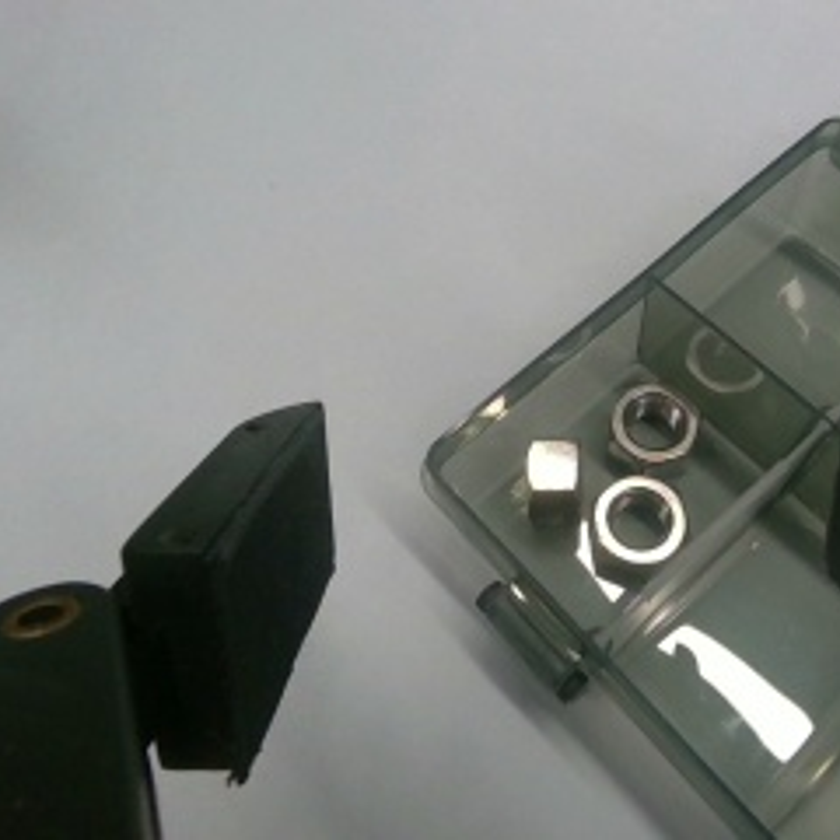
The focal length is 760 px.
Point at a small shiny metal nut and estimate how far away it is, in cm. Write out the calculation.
Location: (638, 498)
Edge pixels: (638, 477), (638, 582)
Size in the image = 582 - 477 = 105 px
Actual size ≈ 2.4 cm
Depth = focal length × actual size / size in the image = 760 × 2.4 / 105 = 17.4 cm
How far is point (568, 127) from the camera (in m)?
0.238
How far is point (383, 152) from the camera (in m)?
0.238
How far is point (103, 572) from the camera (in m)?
0.188
